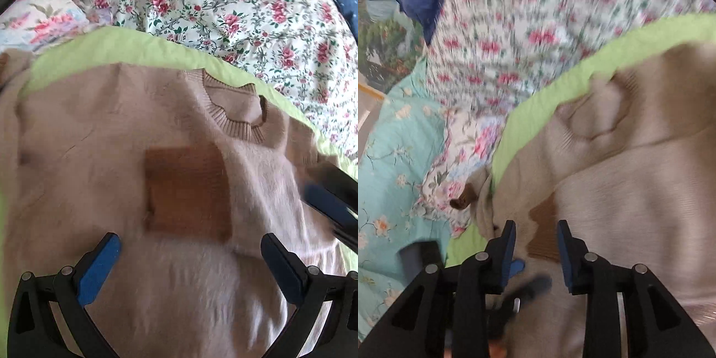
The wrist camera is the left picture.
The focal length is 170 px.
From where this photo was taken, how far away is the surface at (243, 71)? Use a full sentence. Measured from the camera, the surface at (243, 71) is 288mm away.
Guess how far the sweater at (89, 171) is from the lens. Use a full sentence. Looking through the camera, the sweater at (89, 171) is about 123mm away.
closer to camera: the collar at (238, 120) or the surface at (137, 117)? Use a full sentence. From the camera's viewpoint, the closer of the collar at (238, 120) and the surface at (137, 117) is the surface at (137, 117).
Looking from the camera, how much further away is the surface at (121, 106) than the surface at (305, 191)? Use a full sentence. Behind the surface at (305, 191), at a greater camera distance, sits the surface at (121, 106), by 57mm.
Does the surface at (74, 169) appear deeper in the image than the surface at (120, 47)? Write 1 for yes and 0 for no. 0
